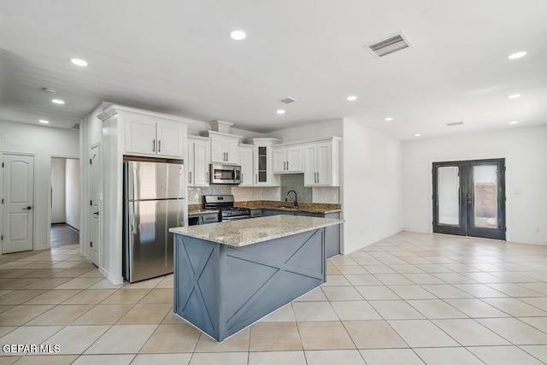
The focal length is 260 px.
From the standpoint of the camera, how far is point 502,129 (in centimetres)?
649

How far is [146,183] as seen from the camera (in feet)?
12.7

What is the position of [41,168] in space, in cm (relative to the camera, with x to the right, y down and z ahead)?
(-506, -30, 575)

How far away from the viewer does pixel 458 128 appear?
20.7 ft

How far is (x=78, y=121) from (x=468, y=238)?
9579mm

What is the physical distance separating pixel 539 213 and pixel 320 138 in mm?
5466

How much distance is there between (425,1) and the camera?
1.96m

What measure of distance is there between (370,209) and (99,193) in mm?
5445

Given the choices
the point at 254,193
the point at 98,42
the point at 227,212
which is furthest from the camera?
the point at 254,193

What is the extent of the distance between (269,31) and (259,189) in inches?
181

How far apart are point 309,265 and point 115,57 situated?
3265mm

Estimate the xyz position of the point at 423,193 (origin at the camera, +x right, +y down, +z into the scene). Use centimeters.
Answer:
(438, 32, 770)

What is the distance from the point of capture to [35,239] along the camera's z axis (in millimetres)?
5656

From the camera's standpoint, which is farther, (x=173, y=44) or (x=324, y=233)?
(x=324, y=233)

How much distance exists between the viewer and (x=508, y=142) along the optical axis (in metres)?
6.45

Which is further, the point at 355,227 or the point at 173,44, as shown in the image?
the point at 355,227

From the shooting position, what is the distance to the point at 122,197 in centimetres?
379

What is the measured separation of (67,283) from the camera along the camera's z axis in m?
3.76

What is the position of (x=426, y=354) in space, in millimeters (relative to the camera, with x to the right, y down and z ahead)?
(1264, 1424, 2188)

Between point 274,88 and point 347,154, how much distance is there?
7.75ft

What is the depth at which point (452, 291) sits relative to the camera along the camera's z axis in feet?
11.3

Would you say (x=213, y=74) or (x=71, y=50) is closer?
(x=71, y=50)

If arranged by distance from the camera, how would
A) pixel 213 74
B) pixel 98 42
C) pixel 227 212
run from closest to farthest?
pixel 98 42
pixel 213 74
pixel 227 212
